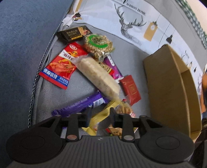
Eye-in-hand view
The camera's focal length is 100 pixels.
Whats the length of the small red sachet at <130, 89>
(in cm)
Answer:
8.2
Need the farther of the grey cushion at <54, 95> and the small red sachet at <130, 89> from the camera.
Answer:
small red sachet
